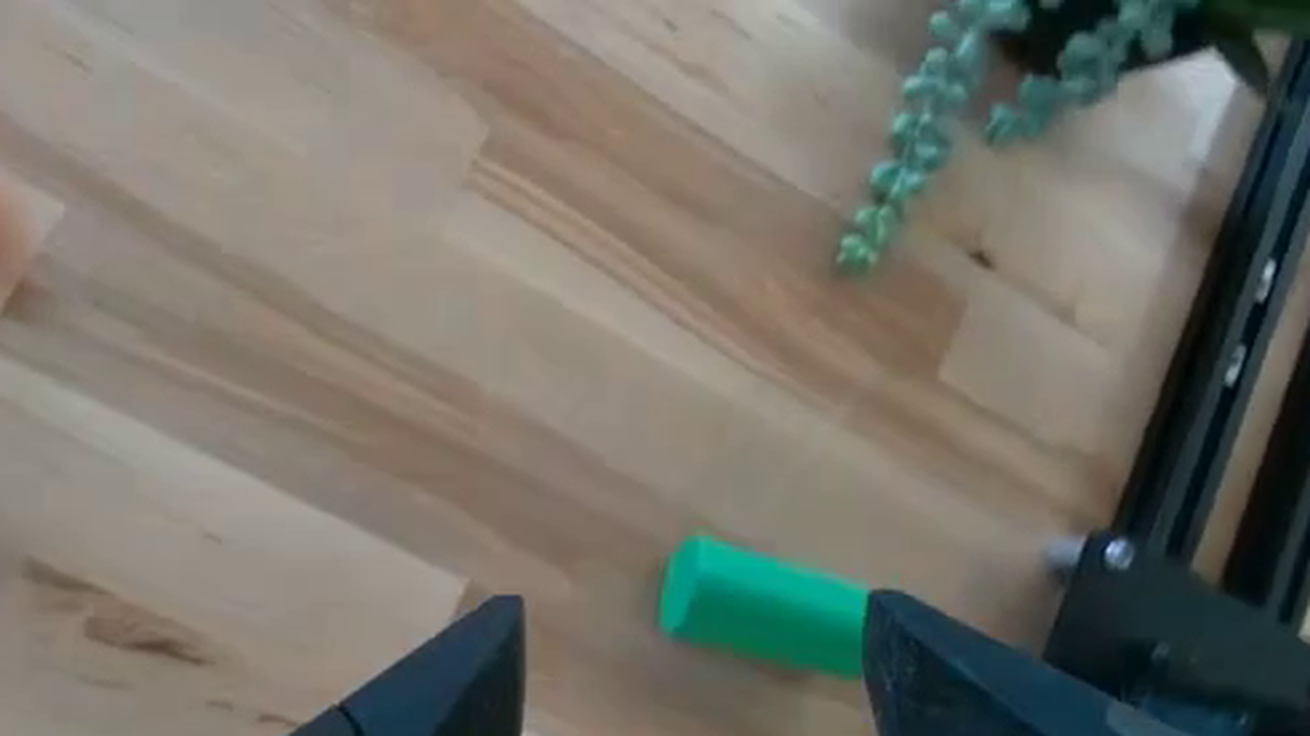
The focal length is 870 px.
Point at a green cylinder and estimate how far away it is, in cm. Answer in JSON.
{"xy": [764, 604], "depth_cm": 25.5}
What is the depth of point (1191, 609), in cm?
29.5
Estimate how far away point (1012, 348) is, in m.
0.312
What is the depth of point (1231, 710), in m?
0.256
